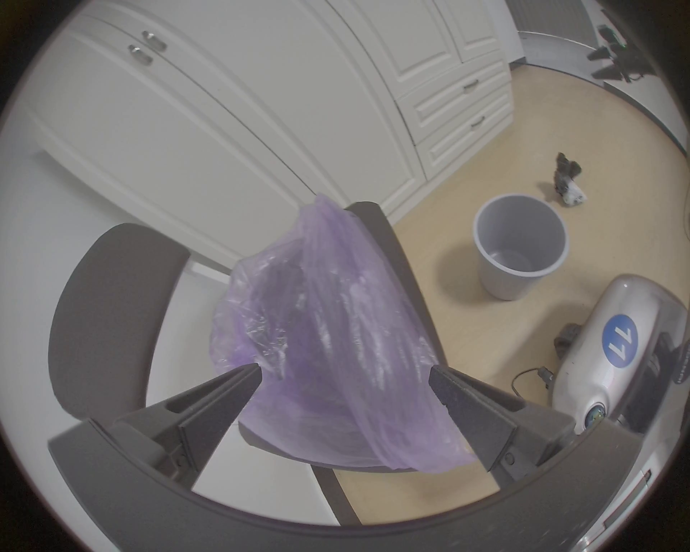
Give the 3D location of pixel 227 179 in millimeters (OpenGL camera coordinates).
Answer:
(-325, 271, -427)

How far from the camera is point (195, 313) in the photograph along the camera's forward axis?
0.58m

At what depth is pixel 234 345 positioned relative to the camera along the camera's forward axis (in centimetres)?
22.0

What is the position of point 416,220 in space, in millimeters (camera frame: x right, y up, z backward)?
(314, 249, -766)

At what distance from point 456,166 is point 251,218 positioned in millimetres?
917

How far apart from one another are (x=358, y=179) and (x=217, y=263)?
0.60 meters

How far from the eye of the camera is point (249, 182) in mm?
463

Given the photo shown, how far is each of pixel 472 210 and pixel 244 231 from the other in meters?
0.84

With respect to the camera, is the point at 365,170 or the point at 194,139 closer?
the point at 194,139

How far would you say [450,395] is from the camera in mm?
67

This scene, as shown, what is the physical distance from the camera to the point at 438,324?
0.55 metres

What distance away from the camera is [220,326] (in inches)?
8.65

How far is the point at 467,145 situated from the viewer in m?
0.65

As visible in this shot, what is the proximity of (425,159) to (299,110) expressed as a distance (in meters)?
0.51

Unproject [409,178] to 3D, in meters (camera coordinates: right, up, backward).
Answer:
(0.263, 0.398, -0.675)

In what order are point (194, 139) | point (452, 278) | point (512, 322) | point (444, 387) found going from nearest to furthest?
point (444, 387) → point (194, 139) → point (512, 322) → point (452, 278)

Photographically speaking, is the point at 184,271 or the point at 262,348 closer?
the point at 262,348

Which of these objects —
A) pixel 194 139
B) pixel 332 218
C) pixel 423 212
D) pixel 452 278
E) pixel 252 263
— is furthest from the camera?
pixel 423 212

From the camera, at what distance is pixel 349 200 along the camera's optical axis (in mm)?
638

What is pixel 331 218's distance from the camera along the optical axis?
8.78 inches

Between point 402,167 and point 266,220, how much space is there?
52.8 cm

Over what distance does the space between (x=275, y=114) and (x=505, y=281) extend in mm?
695

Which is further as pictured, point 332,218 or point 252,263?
point 252,263
